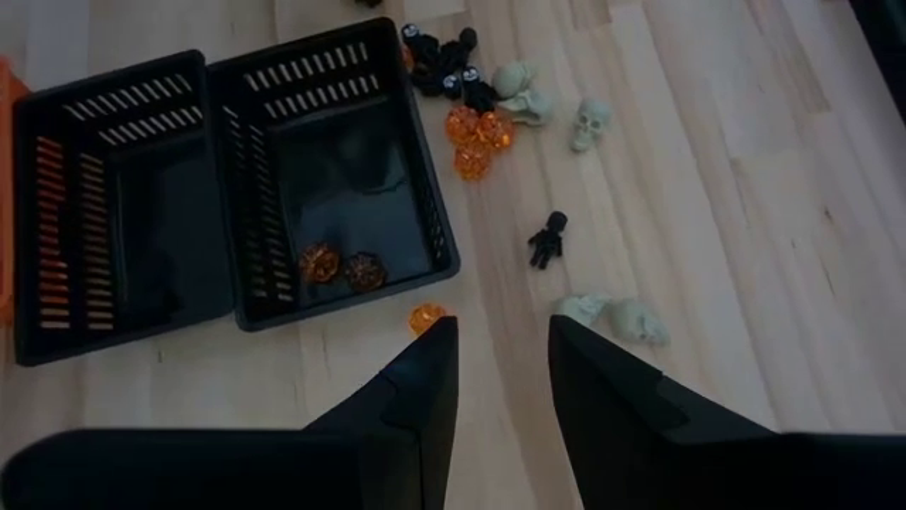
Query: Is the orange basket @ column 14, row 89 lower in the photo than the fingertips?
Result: no
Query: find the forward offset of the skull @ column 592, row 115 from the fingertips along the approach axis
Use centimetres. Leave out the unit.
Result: 20.0
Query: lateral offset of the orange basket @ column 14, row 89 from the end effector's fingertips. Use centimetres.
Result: left by 26.2
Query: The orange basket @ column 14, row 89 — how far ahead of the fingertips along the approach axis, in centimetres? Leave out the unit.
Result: 18.0
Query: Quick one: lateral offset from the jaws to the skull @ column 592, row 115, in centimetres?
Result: right by 7.3
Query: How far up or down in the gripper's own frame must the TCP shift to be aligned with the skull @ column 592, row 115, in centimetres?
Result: up by 3.8
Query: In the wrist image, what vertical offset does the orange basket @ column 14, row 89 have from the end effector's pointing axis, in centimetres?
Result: up by 5.4
